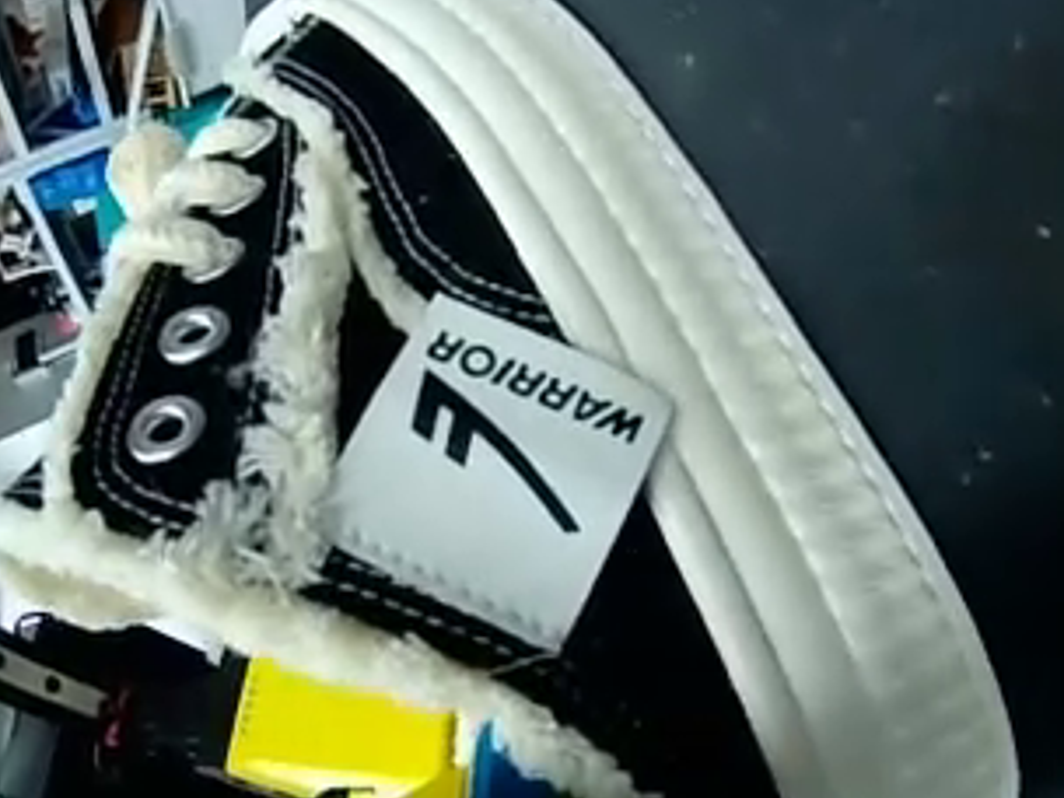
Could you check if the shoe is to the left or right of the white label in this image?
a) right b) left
a
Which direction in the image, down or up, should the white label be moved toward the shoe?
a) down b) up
a
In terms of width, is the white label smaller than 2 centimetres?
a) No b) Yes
a
